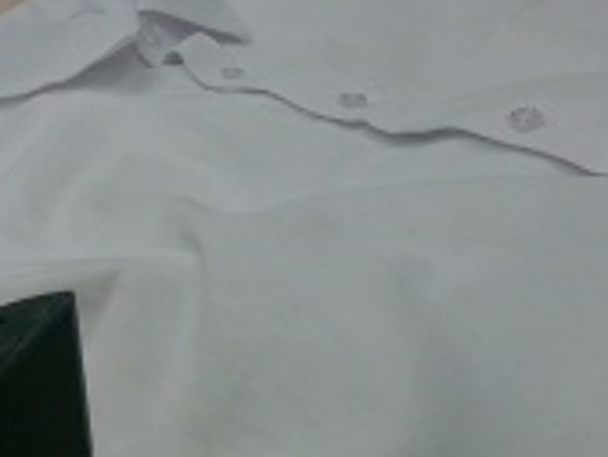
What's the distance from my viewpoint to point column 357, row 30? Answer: Roughly 36.8 centimeters.
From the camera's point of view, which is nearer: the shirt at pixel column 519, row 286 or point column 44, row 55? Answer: Pretty sure it's the shirt at pixel column 519, row 286.
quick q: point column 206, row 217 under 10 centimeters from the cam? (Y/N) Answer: N
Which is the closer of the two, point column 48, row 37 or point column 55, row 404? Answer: Closer: point column 55, row 404
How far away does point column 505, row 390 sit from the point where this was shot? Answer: It's roughly 16.7 centimeters from the lens.
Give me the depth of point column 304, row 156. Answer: About 27.4 centimeters from the camera.
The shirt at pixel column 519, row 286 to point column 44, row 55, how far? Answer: Just about 24.7 centimeters.
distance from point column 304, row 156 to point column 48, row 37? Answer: The distance is about 15.3 centimeters.
